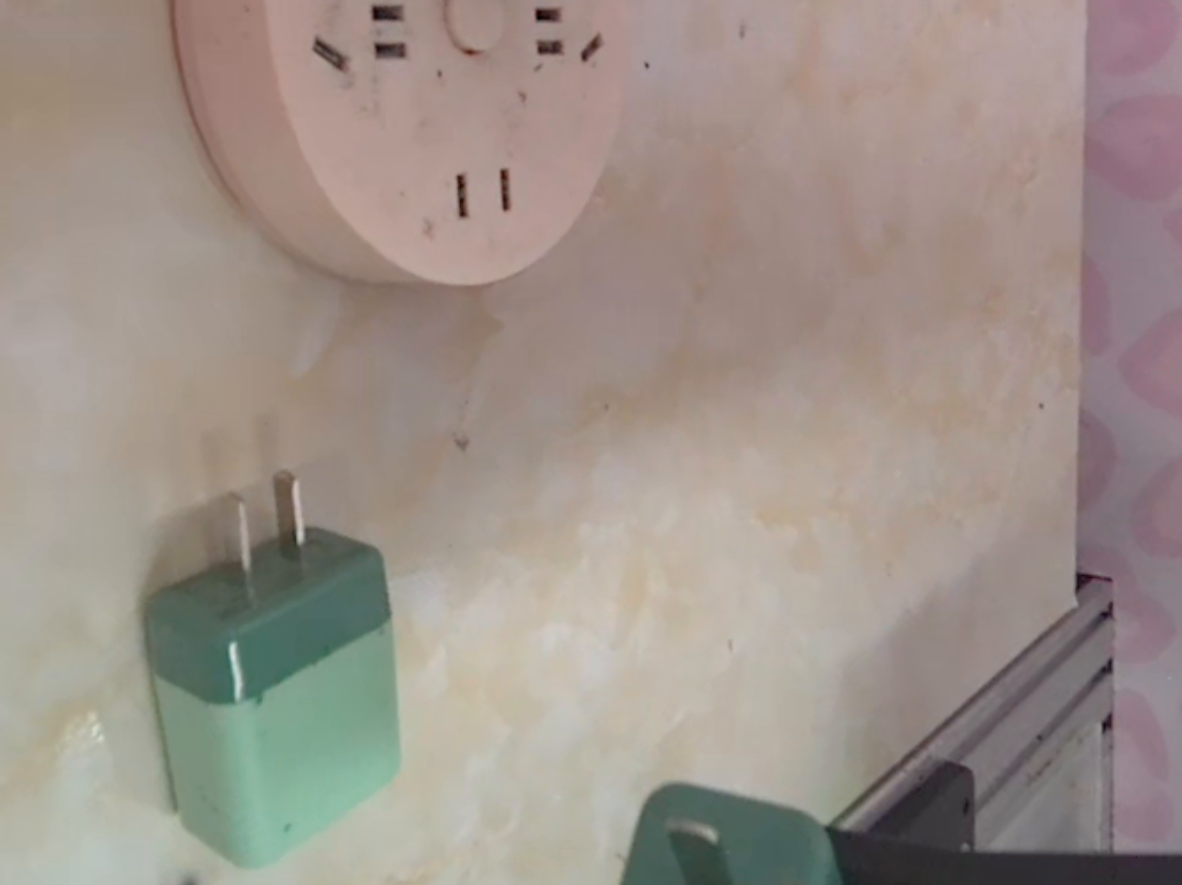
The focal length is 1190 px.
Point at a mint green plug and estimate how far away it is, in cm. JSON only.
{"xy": [268, 635], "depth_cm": 20.8}
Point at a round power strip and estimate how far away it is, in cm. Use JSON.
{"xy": [400, 38], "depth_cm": 22.0}
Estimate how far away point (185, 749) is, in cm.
21.4
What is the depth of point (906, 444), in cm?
45.0
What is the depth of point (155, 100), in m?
0.22
